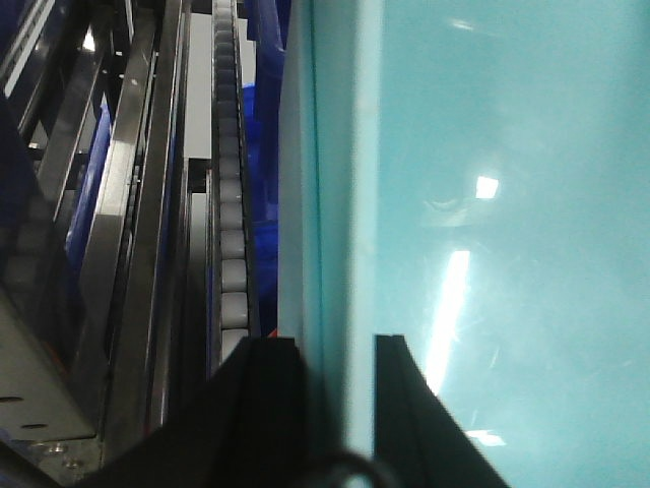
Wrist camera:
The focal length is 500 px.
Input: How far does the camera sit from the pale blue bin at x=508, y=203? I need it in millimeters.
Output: 197
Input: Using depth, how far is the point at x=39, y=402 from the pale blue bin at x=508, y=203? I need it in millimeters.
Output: 262
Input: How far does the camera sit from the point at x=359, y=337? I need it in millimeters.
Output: 78
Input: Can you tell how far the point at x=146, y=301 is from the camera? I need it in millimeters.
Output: 406
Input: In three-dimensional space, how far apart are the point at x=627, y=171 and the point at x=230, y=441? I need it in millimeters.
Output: 196
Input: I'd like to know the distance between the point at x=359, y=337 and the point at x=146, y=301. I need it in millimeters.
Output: 360
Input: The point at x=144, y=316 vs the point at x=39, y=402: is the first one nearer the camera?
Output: No.
